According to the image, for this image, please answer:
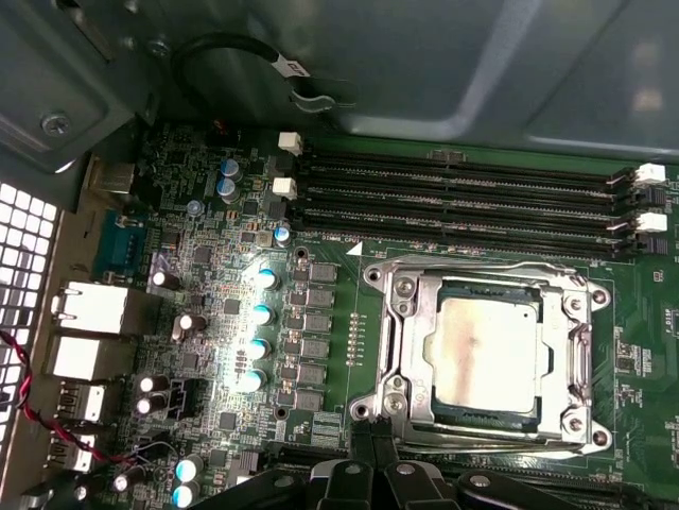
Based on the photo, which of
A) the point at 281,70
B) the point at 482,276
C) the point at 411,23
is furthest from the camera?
the point at 482,276

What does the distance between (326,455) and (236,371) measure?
0.162 feet

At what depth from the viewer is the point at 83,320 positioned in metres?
0.150

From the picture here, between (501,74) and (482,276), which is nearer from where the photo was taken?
(501,74)

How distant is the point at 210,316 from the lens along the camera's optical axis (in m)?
0.179

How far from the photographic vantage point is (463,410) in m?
0.164

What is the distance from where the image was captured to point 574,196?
0.180m

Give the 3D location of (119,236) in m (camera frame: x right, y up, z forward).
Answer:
(-0.093, 0.011, 0.178)

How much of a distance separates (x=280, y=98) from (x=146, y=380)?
12.5 centimetres

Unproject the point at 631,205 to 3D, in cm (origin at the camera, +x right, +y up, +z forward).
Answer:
(11.9, 2.3, 16.9)

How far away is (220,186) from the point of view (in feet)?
0.594

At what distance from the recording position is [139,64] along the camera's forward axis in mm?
141

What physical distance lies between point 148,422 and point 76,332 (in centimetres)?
4.8

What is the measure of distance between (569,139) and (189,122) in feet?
0.557

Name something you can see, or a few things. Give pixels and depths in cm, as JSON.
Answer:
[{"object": "silver cover", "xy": [578, 356], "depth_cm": 16.5}, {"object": "chip", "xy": [490, 353], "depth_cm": 16.5}, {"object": "green board", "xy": [329, 319], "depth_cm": 17.3}]

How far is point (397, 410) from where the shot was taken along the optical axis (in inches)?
6.42

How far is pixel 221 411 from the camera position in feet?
0.562

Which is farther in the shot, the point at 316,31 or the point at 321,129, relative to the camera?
the point at 321,129
